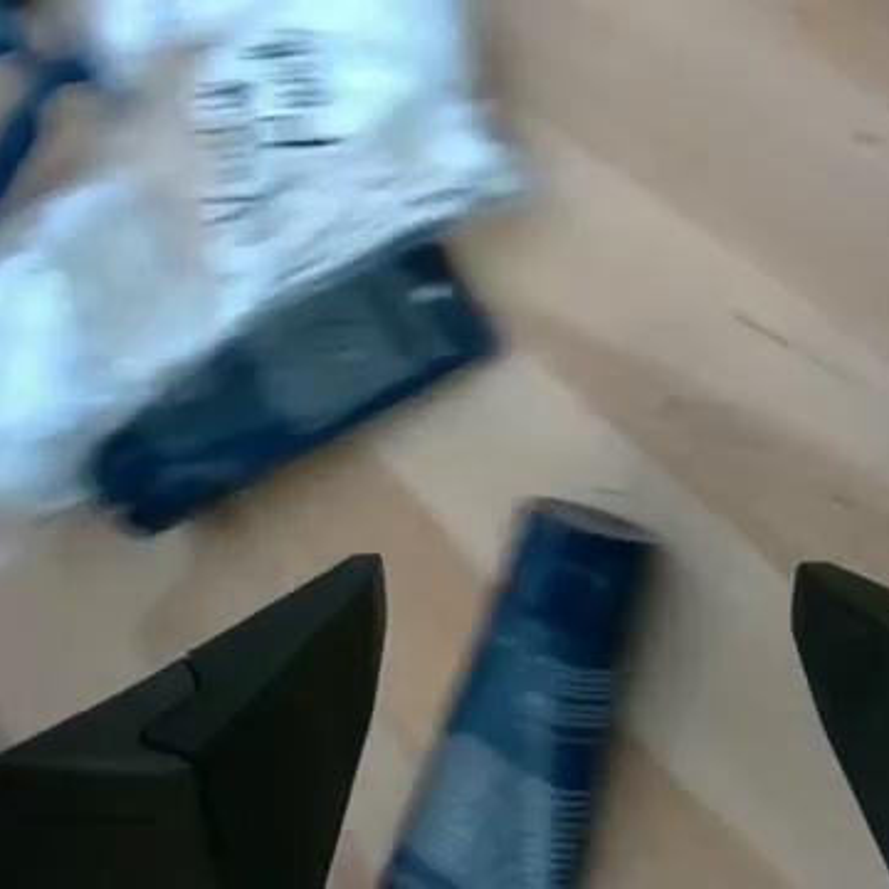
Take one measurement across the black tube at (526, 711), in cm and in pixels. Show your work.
Real size ≈ 3.2 cm
Edge pixels: (458, 686), (610, 743)
Apparent size = √((610 − 458)² + (743 − 686)²) = 162 px
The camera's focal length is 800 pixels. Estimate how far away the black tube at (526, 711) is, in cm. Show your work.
Distance = focal length × real size / apparent size = 800 × 3.2 / 162 = 15.8 cm
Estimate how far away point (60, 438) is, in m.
0.203
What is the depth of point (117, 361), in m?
0.208
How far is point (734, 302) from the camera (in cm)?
17.5
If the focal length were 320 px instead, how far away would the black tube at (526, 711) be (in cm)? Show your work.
Distance = focal length × real size / apparent size = 320 × 3.2 / 162 = 6.3 cm
